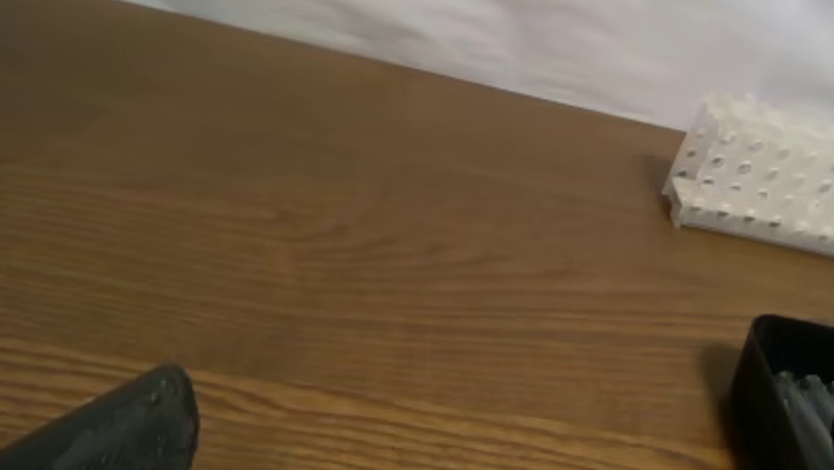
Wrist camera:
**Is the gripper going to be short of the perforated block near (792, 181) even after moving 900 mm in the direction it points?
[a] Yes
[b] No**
b

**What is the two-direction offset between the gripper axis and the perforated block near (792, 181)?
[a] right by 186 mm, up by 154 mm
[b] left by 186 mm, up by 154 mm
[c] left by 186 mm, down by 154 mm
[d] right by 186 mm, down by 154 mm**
d

